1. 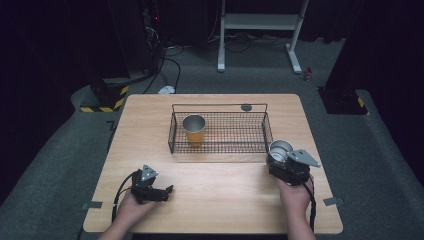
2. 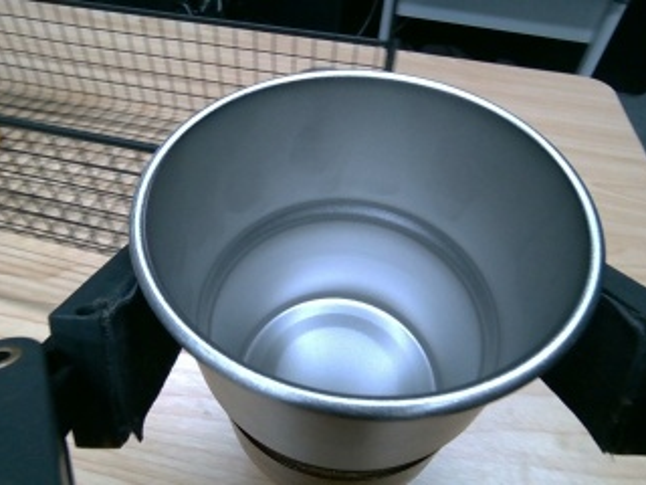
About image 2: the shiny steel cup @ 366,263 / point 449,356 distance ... 1.3 inches
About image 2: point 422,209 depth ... 4.2 inches
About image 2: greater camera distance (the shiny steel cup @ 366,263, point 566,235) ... the shiny steel cup @ 366,263
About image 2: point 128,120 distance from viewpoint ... 12.6 inches
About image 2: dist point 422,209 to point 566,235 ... 1.4 inches
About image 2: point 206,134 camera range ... 3.3 inches
